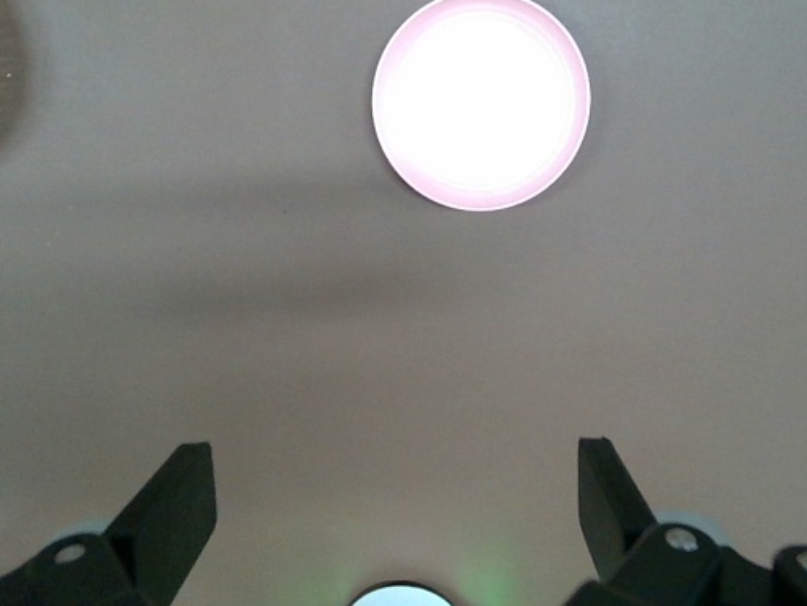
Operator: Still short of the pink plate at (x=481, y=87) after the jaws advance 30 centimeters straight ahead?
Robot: yes
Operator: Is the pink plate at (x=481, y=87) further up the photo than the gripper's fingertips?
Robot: yes
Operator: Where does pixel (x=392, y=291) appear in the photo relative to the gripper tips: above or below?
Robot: above
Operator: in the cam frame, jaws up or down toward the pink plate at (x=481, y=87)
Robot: up
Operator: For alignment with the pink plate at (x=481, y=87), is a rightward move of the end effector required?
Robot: yes
